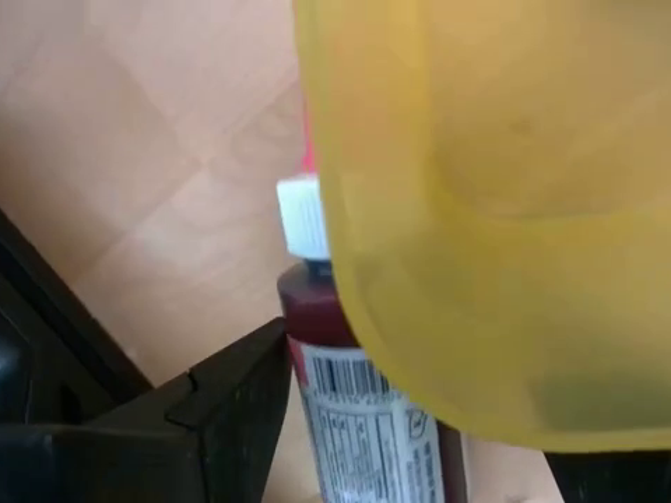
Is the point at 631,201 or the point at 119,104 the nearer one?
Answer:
That's the point at 631,201.
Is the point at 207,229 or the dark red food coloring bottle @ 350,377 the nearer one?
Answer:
That's the dark red food coloring bottle @ 350,377.
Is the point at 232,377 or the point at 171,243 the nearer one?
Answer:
That's the point at 232,377.
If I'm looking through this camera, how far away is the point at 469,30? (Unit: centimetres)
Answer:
Looks like 8.8 cm.
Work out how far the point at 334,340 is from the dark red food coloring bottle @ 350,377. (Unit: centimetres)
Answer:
About 0.8 cm.
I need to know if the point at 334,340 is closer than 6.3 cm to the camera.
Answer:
No.
